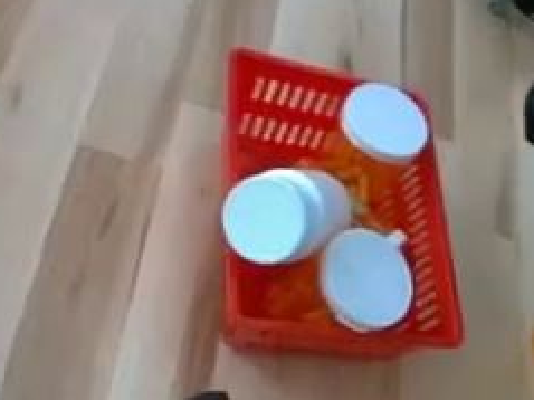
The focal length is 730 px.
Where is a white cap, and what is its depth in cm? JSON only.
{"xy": [385, 121], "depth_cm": 36.4}
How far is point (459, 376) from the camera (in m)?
0.405
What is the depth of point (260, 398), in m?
0.349
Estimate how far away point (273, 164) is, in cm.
40.6
